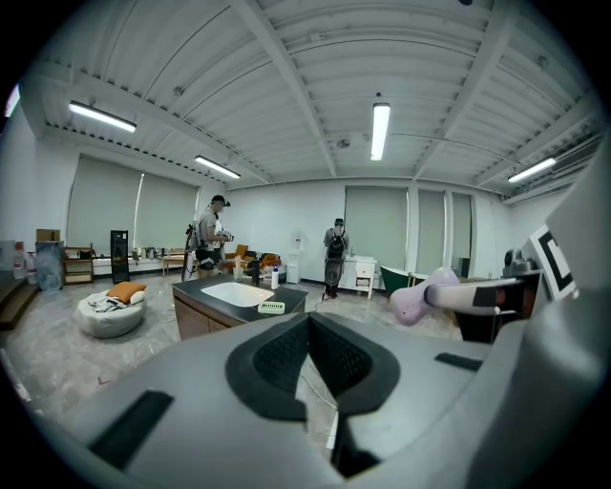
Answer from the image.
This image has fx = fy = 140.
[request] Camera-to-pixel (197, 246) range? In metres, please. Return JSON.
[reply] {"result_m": 1.62}
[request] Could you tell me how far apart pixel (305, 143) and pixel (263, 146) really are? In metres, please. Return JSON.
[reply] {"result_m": 0.79}
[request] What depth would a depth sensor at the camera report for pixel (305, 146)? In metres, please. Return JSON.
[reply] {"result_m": 2.35}
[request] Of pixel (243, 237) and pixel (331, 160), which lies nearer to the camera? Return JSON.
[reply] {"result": "pixel (331, 160)"}
